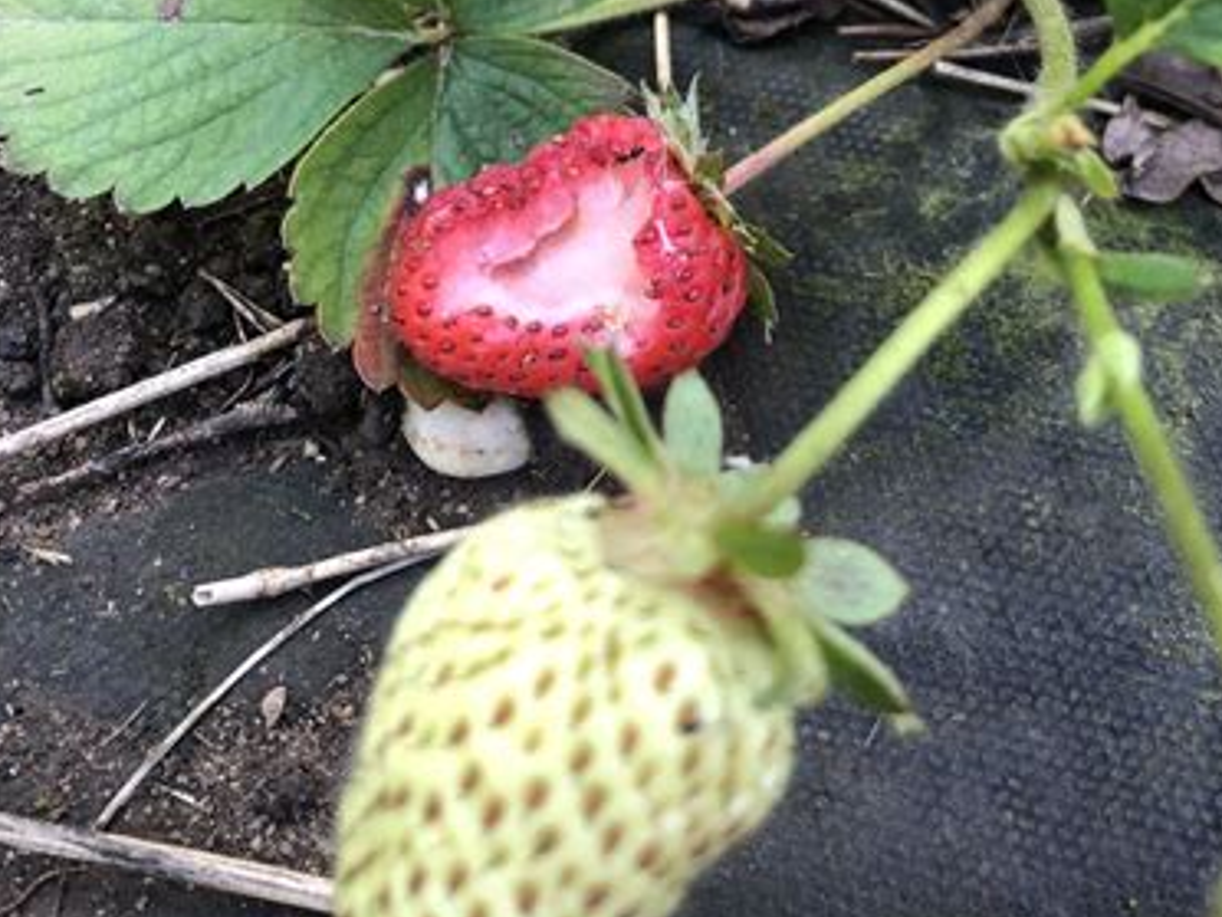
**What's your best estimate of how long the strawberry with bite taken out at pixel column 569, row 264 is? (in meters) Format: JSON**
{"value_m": 0.029}

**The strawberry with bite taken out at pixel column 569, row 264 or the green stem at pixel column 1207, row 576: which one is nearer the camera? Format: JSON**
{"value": "green stem"}

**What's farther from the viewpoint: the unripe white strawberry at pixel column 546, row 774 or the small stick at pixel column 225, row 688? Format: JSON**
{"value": "small stick"}

